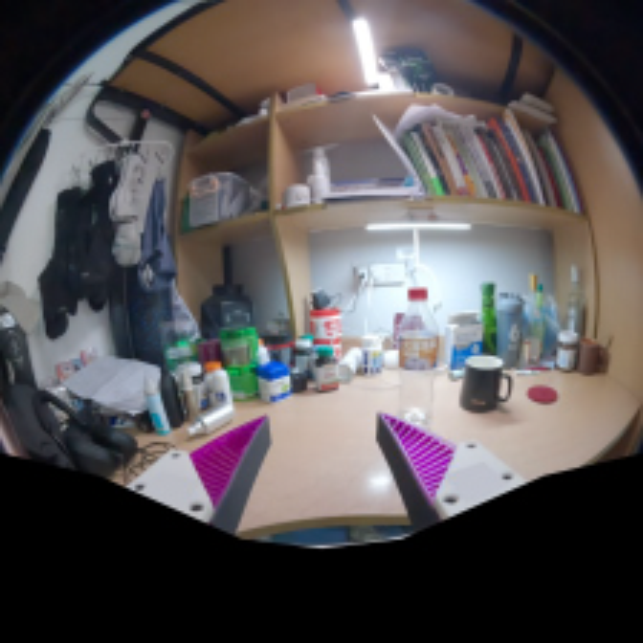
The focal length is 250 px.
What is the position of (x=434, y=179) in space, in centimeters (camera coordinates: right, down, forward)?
(30.3, -38.2, 55.2)

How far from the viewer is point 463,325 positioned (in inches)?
26.25

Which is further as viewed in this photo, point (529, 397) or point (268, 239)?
point (268, 239)

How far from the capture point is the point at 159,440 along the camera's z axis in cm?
36.1

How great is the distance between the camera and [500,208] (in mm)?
486

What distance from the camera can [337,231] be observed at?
958mm

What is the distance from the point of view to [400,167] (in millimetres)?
845

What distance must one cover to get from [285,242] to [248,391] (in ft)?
1.387

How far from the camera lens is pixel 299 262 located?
31.39 inches

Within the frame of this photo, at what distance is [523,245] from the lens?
0.751m

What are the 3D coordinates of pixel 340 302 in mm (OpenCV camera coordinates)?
(66, -67, 970)

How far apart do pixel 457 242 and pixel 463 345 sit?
429 millimetres

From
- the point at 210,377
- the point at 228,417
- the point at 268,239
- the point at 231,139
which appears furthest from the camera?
the point at 268,239

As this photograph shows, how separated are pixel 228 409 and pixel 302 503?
0.913 ft

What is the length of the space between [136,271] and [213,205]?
0.311 meters

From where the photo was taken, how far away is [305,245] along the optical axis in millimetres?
857

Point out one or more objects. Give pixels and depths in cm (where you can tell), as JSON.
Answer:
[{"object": "worktop", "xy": [331, 432], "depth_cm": 42.2}, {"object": "clear plastic bottle", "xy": [420, 337]}, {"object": "dark mug", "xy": [486, 383], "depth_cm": 40.4}]

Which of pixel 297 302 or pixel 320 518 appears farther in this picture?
pixel 297 302
